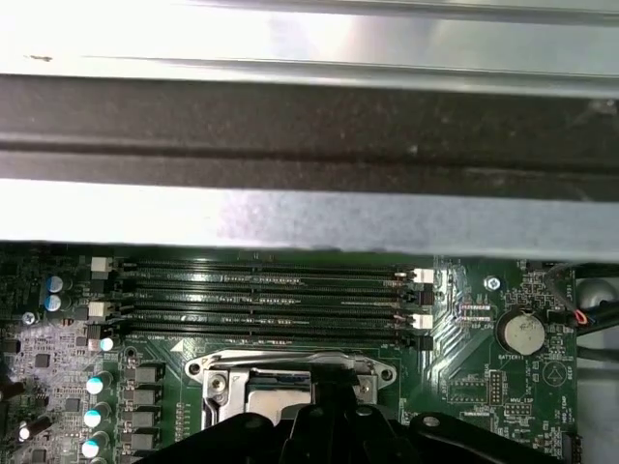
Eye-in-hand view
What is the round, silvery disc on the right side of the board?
A coin battery

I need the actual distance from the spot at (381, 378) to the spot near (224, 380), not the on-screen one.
0.076 m

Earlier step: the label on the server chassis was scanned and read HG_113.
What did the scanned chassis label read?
HG_113

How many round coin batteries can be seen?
One

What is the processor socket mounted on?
A green circuit board

